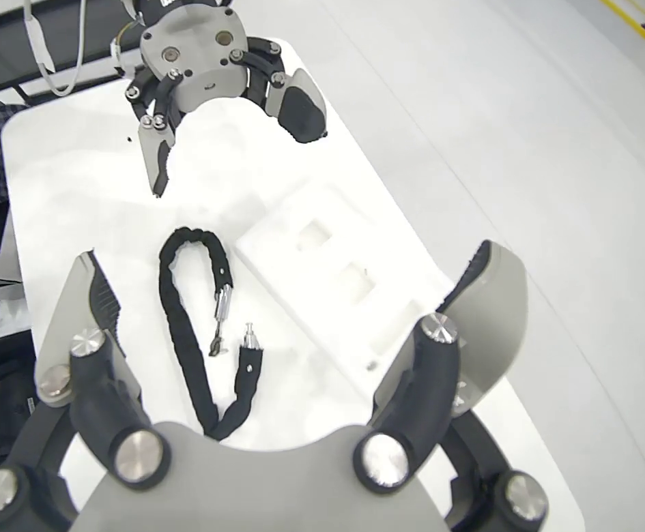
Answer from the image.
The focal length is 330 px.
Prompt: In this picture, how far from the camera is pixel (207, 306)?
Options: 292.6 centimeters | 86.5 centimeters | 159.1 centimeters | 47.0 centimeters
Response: 47.0 centimeters

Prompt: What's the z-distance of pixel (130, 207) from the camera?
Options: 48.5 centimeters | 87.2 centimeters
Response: 48.5 centimeters

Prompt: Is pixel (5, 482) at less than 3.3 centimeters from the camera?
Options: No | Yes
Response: No

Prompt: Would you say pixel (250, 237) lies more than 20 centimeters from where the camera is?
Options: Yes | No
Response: Yes

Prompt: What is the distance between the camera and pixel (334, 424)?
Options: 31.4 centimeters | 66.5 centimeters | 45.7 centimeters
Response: 45.7 centimeters

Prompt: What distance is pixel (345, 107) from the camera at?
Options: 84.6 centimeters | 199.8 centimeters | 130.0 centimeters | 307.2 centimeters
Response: 130.0 centimeters

